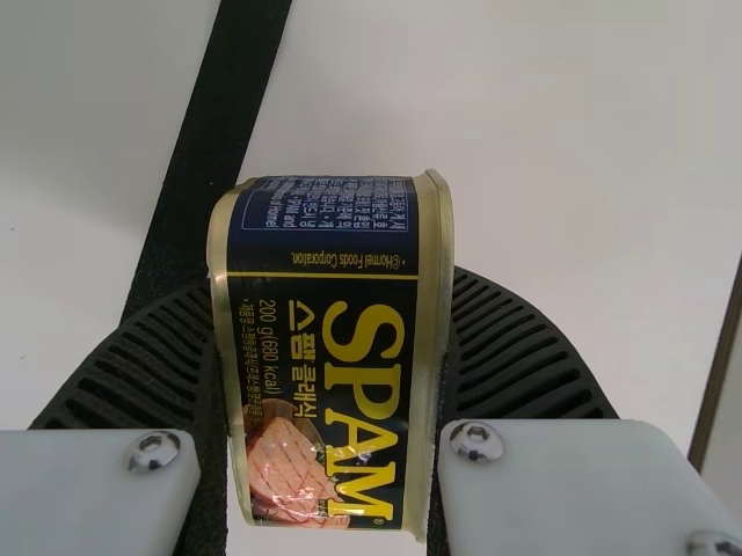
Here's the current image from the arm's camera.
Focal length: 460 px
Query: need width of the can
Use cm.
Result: About 4.5 cm.
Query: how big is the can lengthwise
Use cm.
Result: About 8.2 cm.
